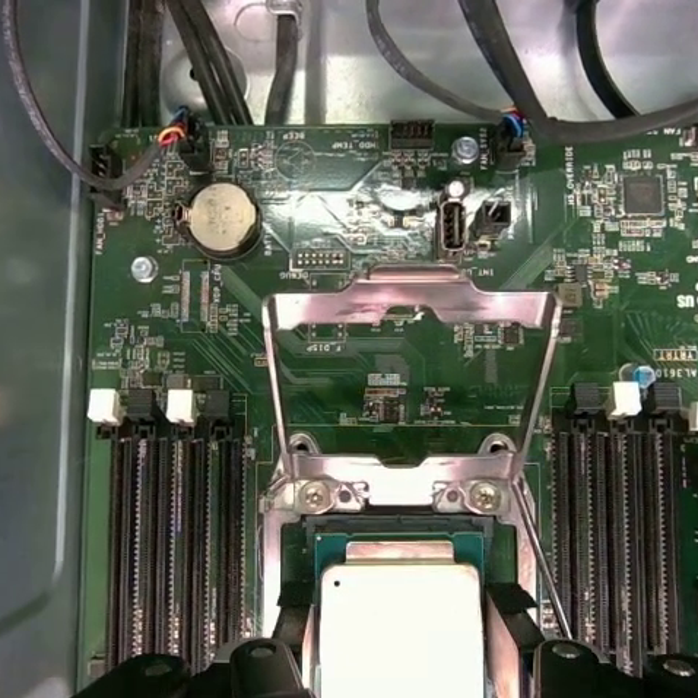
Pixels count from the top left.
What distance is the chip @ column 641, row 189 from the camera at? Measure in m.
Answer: Roughly 0.168 metres.
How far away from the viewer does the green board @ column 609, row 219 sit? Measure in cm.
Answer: Roughly 16.8 centimetres.
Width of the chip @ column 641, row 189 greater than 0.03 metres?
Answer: Nope.
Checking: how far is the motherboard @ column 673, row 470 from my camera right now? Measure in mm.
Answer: Roughly 157 millimetres.
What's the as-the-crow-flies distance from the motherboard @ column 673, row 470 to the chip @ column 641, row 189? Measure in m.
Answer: Roughly 0.081 metres.
